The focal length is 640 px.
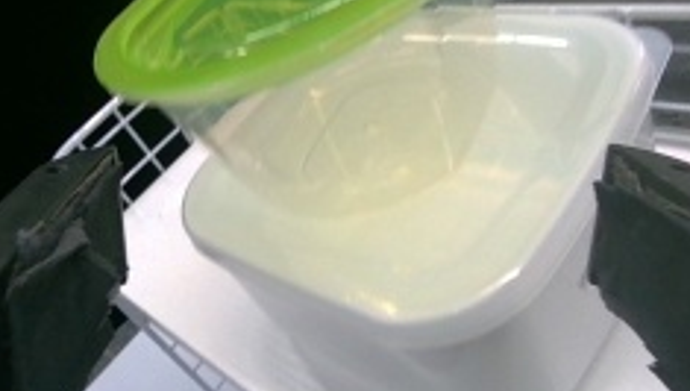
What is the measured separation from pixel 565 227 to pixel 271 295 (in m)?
0.083

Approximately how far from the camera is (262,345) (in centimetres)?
23.8

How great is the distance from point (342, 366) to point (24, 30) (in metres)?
1.051

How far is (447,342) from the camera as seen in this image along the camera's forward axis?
0.139m

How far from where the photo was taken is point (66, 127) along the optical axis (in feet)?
3.712

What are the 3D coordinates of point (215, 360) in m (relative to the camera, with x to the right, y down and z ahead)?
(-0.049, 0.062, 0.243)

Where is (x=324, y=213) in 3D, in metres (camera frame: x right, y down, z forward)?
(-0.006, 0.005, 0.174)

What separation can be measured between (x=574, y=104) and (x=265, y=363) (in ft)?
0.449

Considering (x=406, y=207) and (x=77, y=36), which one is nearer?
(x=406, y=207)

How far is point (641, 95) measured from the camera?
164mm

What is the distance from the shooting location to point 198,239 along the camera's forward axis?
193 mm

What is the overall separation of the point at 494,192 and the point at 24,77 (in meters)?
1.101

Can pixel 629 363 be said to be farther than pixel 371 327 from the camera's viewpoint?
Yes

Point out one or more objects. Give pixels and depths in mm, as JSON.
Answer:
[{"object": "tub", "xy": [418, 292], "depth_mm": 144}]

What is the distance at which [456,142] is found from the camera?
0.171 meters

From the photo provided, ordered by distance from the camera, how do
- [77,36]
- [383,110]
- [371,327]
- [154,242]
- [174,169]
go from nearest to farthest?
[371,327] < [383,110] < [154,242] < [174,169] < [77,36]

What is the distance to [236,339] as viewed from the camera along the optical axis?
246 mm

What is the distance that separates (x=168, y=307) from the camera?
10.84 inches
